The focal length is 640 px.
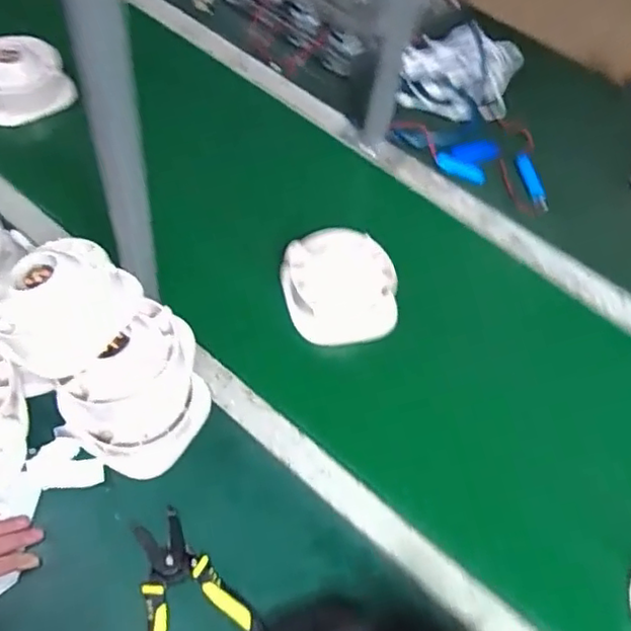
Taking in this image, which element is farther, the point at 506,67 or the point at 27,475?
the point at 506,67

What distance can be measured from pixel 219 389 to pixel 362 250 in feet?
0.80

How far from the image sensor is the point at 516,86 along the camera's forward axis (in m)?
1.06

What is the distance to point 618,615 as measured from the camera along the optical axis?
70.1 cm

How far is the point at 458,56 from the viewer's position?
1.02m

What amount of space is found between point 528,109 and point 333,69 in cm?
33.1

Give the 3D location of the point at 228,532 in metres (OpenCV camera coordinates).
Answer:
(-0.089, 0.220, 0.652)

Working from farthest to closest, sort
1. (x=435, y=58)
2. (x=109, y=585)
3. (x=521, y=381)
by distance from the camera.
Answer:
(x=435, y=58)
(x=521, y=381)
(x=109, y=585)

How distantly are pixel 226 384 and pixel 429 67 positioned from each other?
61.7 centimetres

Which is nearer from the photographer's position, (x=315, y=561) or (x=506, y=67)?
(x=315, y=561)

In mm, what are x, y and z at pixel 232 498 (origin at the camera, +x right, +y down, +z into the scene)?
(-88, 193, 675)

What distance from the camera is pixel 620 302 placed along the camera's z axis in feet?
2.84

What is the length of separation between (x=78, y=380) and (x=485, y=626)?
1.499 ft

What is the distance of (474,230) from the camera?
90.0cm

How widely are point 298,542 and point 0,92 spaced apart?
724 millimetres

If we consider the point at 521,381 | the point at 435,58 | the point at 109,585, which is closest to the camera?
the point at 109,585

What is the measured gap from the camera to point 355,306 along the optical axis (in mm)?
789

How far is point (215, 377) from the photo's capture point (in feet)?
2.42

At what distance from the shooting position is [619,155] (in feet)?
3.41

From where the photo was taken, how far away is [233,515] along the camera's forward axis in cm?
66.4

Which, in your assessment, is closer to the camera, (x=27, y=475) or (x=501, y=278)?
(x=27, y=475)

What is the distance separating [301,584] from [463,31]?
0.88m

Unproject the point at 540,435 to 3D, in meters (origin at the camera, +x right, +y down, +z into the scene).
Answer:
(0.276, 0.147, 0.806)
